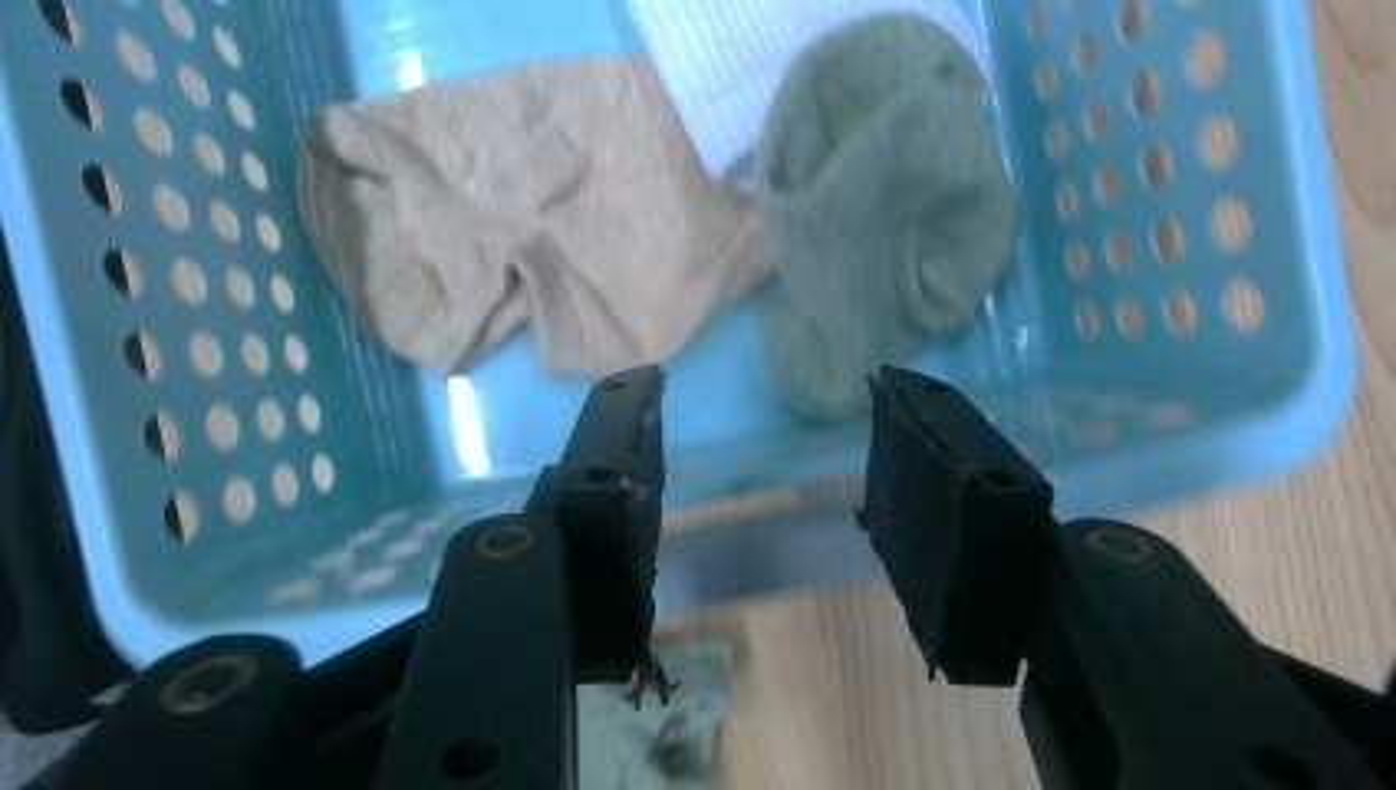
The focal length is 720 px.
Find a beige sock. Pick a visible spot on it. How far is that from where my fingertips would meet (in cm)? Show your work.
Where the fingertips would meet: pixel (753, 436), depth ≈ 11.2 cm
Beige sock: pixel (511, 199), depth ≈ 18.5 cm
Ahead = object depth - fingertip depth = 18.5 - 11.2 = 7.3 cm
Right of the fingertips ≈ -5.7 cm
Down from the fingertips ≈ -5.7 cm
Distance = √(ahead² + right² + down²) = √(7.3² + (-5.7)² + (-5.7)²) = 10.9 cm
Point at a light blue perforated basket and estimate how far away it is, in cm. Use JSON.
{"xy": [284, 465], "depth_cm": 16.1}
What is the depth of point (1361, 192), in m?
0.201
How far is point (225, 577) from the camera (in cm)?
13.5
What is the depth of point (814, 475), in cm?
14.5
